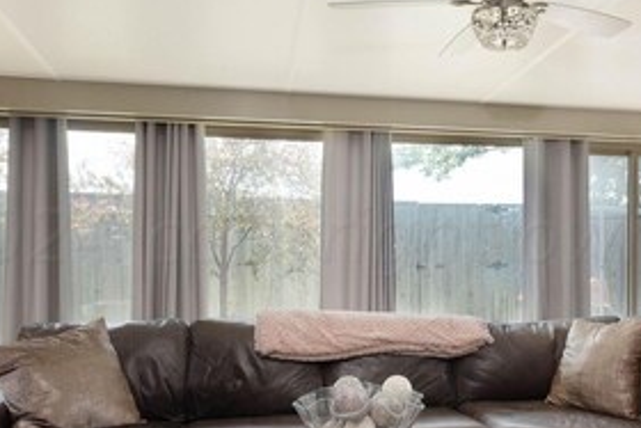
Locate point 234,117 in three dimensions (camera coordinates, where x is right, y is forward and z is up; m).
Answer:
(-0.52, 4.82, 0.62)

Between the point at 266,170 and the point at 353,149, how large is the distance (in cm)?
63

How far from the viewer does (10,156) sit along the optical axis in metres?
4.94

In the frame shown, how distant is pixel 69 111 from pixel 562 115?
326 cm

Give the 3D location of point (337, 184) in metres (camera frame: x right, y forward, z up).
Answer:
(0.14, 5.01, 0.20)

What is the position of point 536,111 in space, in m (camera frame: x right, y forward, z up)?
(1.57, 4.97, 0.75)

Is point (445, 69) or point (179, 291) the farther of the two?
point (179, 291)

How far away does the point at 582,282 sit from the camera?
508 cm

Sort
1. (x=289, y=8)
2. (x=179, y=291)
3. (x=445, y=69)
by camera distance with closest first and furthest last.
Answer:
(x=289, y=8), (x=445, y=69), (x=179, y=291)

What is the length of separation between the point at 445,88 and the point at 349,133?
0.83 metres

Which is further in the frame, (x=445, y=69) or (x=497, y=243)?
(x=497, y=243)

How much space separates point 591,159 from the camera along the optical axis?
5287mm

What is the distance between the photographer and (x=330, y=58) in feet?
12.9

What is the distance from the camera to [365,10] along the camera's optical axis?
311 cm

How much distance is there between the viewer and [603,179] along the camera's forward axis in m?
5.30

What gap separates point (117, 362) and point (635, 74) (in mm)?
3172

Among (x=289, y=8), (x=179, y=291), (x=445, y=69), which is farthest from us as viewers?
(x=179, y=291)

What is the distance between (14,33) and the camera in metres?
3.76

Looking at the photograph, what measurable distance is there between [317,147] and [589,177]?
2.07 metres

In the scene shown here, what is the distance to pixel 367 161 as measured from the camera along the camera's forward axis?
5.02 m

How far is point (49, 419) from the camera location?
3.17 meters

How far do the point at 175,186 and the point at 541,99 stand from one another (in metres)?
2.53

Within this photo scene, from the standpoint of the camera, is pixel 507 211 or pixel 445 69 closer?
pixel 445 69
